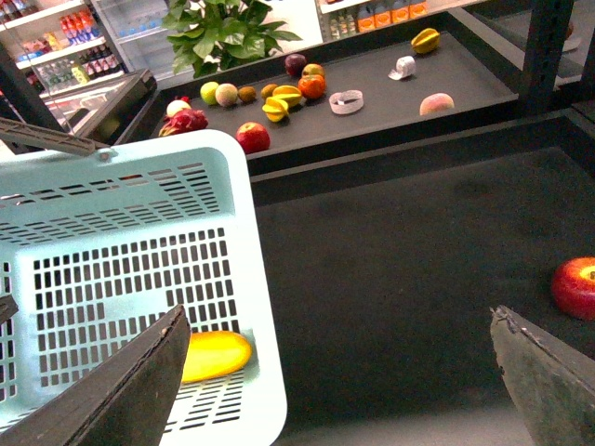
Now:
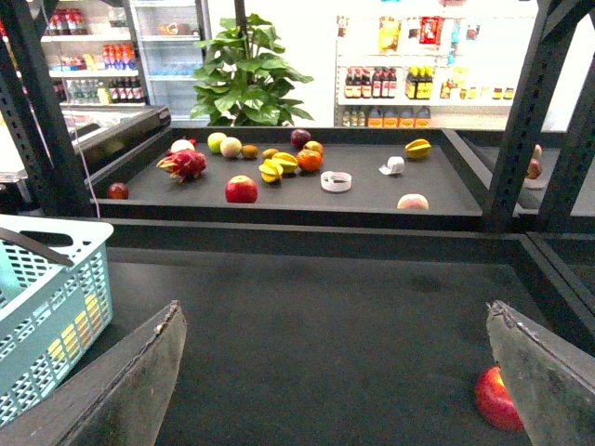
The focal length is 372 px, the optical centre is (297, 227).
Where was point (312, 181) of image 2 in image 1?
[321, 108]
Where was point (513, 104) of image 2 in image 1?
out of view
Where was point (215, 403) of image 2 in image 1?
[290, 358]
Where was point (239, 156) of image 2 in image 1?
[238, 102]
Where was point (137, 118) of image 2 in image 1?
[122, 90]
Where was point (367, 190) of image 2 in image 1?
[382, 102]
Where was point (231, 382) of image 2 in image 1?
[299, 334]
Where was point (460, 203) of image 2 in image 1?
[488, 89]
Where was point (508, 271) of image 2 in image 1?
[557, 153]
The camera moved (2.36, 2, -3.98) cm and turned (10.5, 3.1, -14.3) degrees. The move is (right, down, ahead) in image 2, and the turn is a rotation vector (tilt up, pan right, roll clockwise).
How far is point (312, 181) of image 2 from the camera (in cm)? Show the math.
Match in image 1: (321, 108)
Lens distortion: small
Corrected for the turn = (321, 108) rotated by (-10.5, -3.1, 14.3) degrees = (320, 186)
Parallax in x = 320 - 312 = 8 px, too small to triangulate
Estimated depth ≈ 124.1 cm
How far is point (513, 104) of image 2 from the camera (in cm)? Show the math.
Match in image 1: out of view, so can't triangulate
Estimated depth ≈ 71.7 cm
